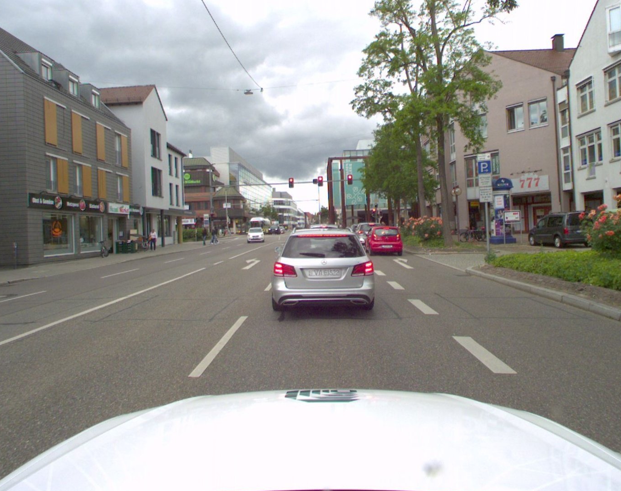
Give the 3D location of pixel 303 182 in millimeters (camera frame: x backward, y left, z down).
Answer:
(-45924, 669, -6539)

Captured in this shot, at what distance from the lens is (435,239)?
25.4m

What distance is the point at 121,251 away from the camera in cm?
3052

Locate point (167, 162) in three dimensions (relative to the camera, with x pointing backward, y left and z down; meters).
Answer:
(-39.76, 12.96, -7.50)

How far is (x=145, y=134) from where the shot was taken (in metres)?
34.9

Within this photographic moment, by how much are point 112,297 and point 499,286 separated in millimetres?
8905

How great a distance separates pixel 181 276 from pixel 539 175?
31228 mm

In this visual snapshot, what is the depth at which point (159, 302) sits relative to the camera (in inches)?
356

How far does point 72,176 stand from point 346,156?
5552cm

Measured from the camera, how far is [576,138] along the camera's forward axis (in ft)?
96.4

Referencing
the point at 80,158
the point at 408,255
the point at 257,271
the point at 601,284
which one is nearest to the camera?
the point at 601,284

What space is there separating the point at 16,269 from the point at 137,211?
12.8m

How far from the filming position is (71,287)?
1221 centimetres

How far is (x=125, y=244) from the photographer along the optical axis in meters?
30.6

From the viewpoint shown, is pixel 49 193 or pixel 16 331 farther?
pixel 49 193

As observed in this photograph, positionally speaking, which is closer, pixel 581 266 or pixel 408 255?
pixel 581 266

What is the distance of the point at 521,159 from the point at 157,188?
100.0 feet

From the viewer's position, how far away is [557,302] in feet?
27.3

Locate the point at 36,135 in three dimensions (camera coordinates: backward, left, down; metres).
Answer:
(-21.40, 13.34, -5.34)

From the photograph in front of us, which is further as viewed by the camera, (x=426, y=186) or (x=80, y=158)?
(x=426, y=186)

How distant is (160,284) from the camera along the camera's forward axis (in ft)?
38.7

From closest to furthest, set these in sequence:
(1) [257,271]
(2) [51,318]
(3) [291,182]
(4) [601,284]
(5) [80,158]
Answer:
1. (2) [51,318]
2. (4) [601,284]
3. (1) [257,271]
4. (5) [80,158]
5. (3) [291,182]

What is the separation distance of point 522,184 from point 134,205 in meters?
30.7
